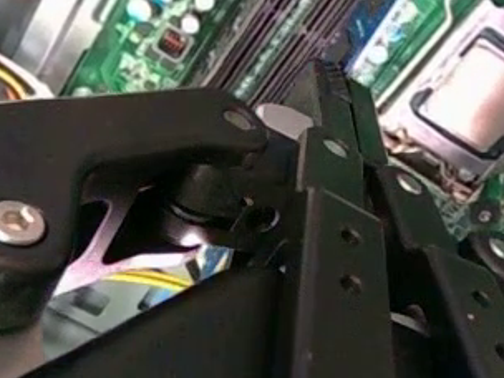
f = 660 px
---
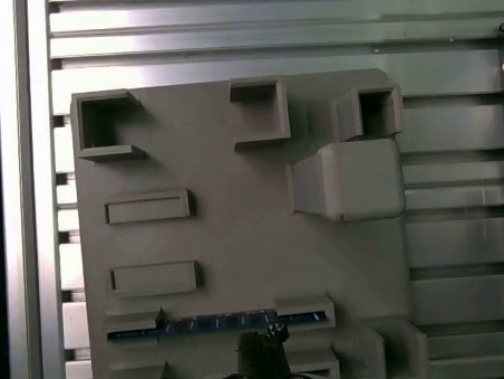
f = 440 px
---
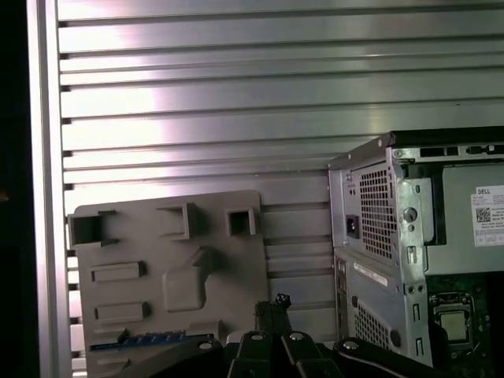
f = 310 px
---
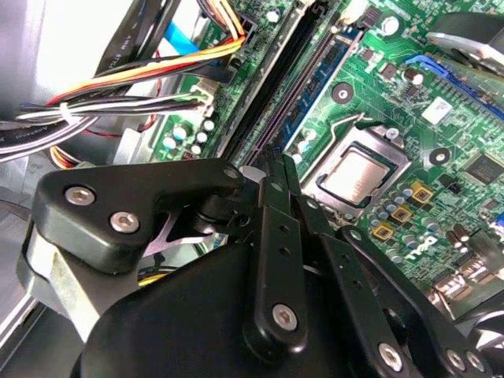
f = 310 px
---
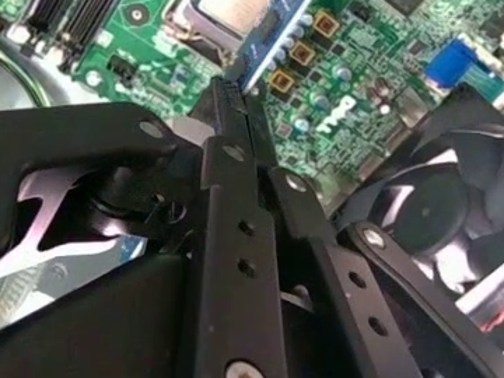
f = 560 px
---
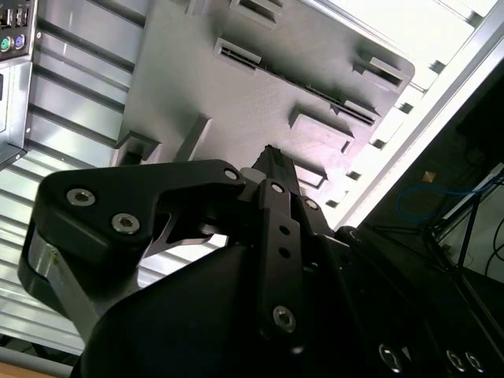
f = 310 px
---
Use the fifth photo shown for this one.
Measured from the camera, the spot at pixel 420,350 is 4.4 in away.
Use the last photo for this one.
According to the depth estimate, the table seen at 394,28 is 9.6 in from the camera.
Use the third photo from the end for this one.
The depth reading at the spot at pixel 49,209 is 2.7 in.
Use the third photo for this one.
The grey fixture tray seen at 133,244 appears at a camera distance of 14.2 in.
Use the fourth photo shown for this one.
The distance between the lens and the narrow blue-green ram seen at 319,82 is 6.6 in.
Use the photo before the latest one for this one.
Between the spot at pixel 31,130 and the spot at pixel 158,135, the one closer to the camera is the spot at pixel 31,130.
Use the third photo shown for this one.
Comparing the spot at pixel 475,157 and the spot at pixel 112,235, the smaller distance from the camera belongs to the spot at pixel 475,157.
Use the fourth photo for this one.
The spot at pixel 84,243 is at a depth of 2.8 in.
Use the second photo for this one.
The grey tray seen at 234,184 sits 11.6 in from the camera.
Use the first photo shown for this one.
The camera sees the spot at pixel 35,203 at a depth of 3.2 in.
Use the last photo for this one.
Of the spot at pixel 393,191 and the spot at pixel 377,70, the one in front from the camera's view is the spot at pixel 377,70.
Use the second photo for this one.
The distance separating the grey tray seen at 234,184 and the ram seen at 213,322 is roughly 3.5 in.
